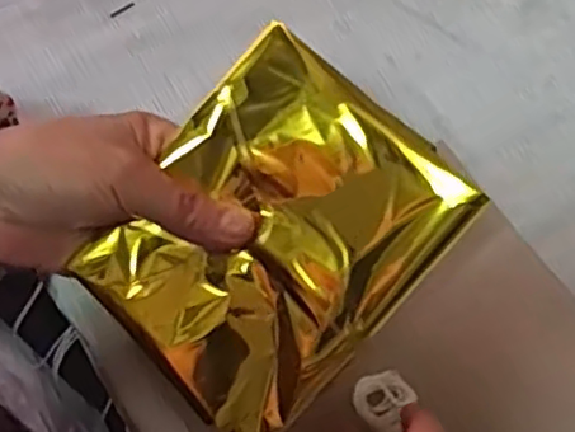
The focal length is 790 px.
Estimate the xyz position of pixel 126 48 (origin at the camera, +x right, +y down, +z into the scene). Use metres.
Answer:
(-0.084, -0.087, 0.405)

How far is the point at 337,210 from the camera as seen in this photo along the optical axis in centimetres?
30.7

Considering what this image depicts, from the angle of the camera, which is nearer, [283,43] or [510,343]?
[283,43]

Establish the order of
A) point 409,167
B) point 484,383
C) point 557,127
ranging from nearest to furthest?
point 409,167 → point 484,383 → point 557,127

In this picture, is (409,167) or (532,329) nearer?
(409,167)

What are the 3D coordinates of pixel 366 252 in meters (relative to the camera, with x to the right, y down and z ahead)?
(0.030, 0.014, 0.306)

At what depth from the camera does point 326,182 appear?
308 millimetres

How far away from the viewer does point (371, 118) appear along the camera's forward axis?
0.302m

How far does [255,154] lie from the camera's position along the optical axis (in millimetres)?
313

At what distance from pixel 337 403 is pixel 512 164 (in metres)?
0.159

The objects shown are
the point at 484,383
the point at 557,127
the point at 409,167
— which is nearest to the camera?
the point at 409,167

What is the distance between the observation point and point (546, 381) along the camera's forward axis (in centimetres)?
39.1

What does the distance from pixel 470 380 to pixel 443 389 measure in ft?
0.047

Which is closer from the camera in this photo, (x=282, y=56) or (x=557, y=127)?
(x=282, y=56)

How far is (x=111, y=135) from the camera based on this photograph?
314 millimetres

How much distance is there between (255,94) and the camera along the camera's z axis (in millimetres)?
313

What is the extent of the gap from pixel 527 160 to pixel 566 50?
0.070 m

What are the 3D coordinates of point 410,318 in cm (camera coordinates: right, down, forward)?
(5.9, 4.9, 38.3)

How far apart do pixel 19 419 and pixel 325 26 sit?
0.317 meters

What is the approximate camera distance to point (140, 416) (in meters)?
0.358

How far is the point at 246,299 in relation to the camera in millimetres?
317

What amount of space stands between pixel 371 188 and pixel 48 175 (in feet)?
0.406
